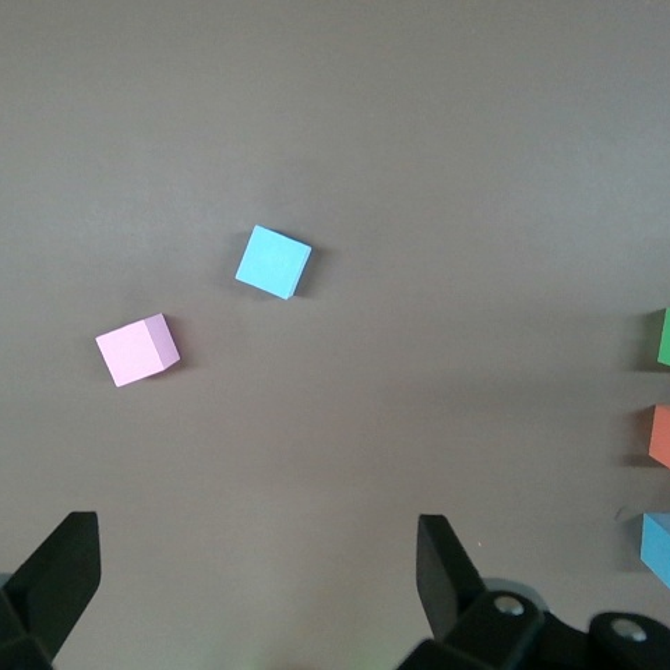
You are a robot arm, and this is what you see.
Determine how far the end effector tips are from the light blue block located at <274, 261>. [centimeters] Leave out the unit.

42.2

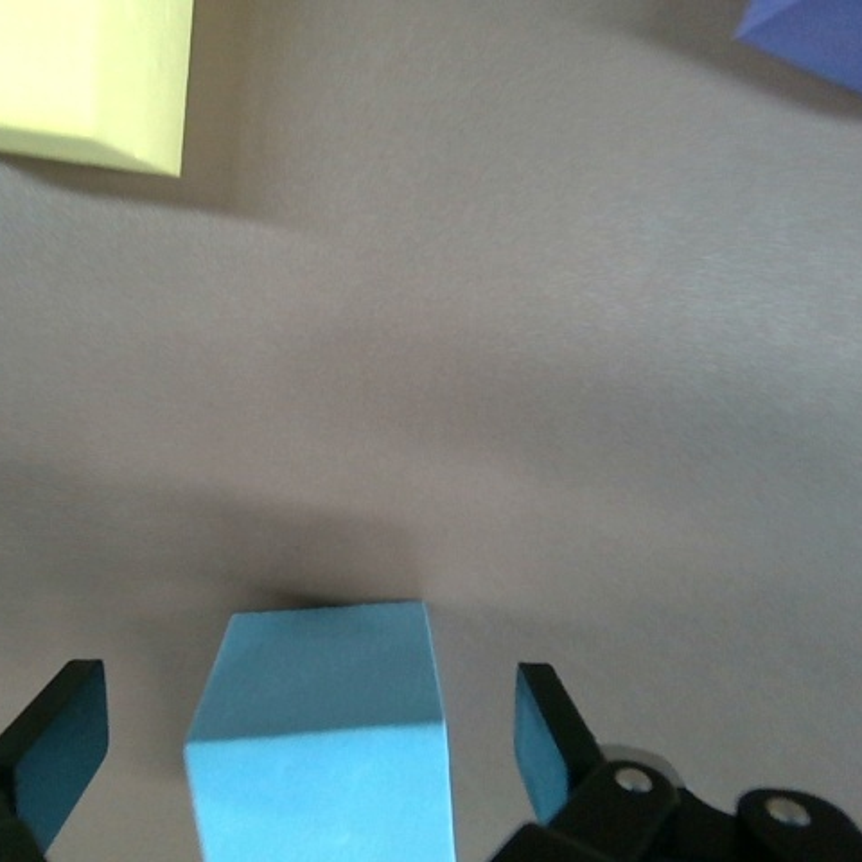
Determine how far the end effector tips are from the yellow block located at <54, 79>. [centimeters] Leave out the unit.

13.9

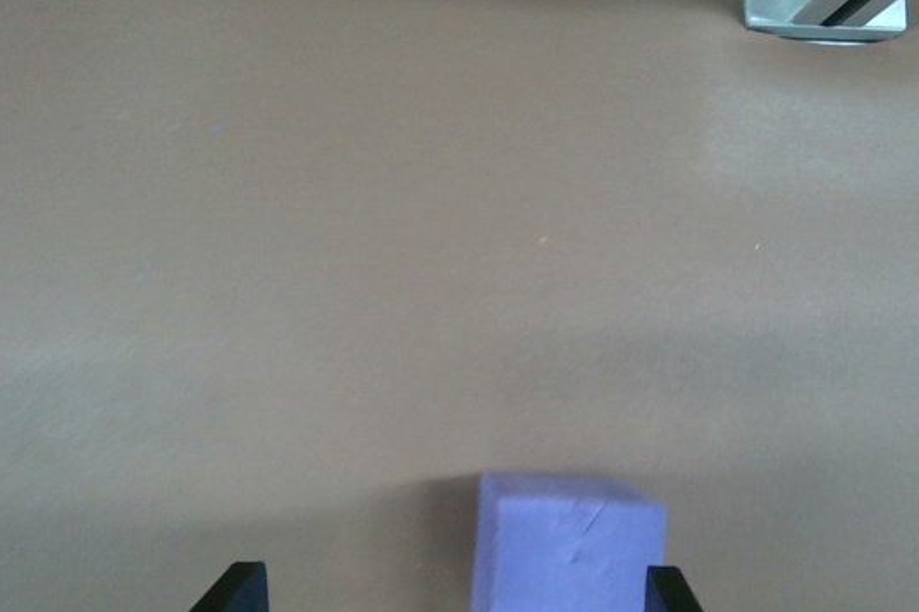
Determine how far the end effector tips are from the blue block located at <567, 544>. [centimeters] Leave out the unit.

7.4

